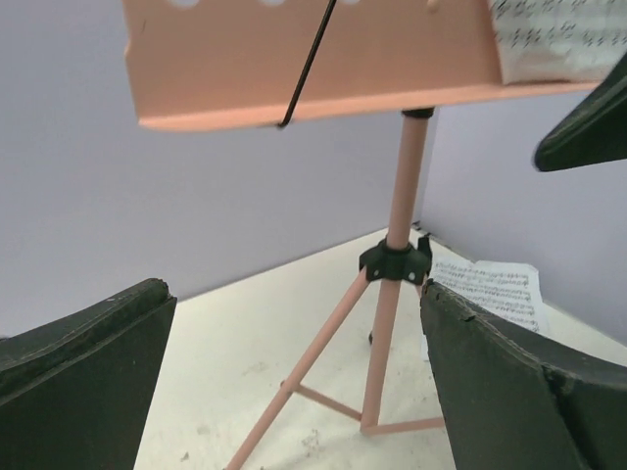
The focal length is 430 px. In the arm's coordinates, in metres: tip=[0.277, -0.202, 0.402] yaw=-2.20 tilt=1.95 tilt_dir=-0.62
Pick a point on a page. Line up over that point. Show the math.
Page: pixel (565, 38)
Spot straight below the gripper: below the image
Gap right in the image ≈ 0.166 m
Gap up in the image ≈ 0.176 m
Image right, in the arm's axes = (cos(yaw), sin(yaw)) = (cos(-2.20), sin(-2.20)) = (-0.589, -0.808)
Image up, in the arm's axes = (-sin(yaw), cos(yaw)) = (0.808, -0.589)
Move = gap right × image right + gap up × image up = 0.166 × (-0.589, -0.808) + 0.176 × (0.808, -0.589) = (0.044, -0.238) m
Goal = tip + move = (0.277, -0.202) + (0.044, -0.238) = (0.321, -0.440) m
Length of the move = √(0.044² + (-0.238)²) = 0.242 m
Already lined up (within 0.02 m)? 0.242 ≥ 0.02, so no
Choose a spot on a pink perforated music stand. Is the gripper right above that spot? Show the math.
Pink perforated music stand: pixel (217, 53)
Spot straight below the gripper: below the image
Gap right in the image ≈ -0.043 m
Gap up in the image ≈ 0.103 m
Image right, in the arm's axes = (cos(yaw), sin(yaw)) = (cos(-2.20), sin(-2.20)) = (-0.589, -0.808)
Image up, in the arm's axes = (-sin(yaw), cos(yaw)) = (0.808, -0.589)
Move = gap right × image right + gap up × image up = -0.043 × (-0.589, -0.808) + 0.103 × (0.808, -0.589) = (0.109, -0.026) m
Goal = tip + move = (0.277, -0.202) + (0.109, -0.026) = (0.386, -0.228) m
Length of the move = √(0.109² + (-0.026)²) = 0.112 m
Lined up (within 0.02 m)? 0.112 ≥ 0.02, so no
